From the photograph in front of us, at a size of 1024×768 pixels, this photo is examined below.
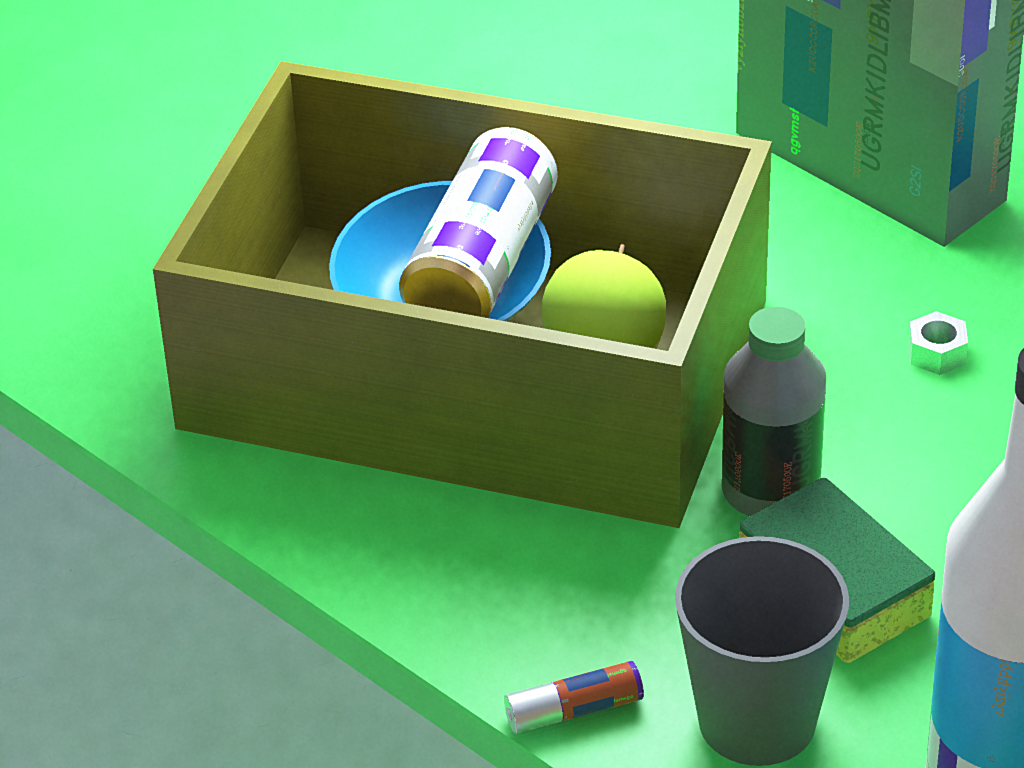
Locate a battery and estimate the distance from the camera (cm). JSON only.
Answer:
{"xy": [573, 697], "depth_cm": 155.8}

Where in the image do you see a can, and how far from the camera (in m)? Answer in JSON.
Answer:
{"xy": [481, 224], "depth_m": 1.668}

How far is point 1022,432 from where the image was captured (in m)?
1.33

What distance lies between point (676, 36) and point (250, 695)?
1016 millimetres

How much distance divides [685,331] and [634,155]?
18.0 centimetres

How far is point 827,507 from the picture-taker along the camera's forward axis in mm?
1634

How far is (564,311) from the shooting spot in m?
1.66

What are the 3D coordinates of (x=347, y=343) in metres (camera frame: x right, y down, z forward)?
(-0.090, -0.022, 1.657)

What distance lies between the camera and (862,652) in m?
1.59

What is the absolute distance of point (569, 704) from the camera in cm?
155.8

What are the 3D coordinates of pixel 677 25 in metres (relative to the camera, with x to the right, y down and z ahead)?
(0.111, -0.239, 2.026)

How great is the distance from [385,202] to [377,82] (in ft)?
0.23

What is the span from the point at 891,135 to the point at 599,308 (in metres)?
0.28

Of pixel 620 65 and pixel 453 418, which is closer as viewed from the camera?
pixel 453 418

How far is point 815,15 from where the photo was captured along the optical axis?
71.75 inches

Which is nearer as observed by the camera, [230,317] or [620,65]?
[230,317]

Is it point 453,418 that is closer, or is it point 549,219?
point 453,418

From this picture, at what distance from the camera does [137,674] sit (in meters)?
2.84

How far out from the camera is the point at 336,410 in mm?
1694
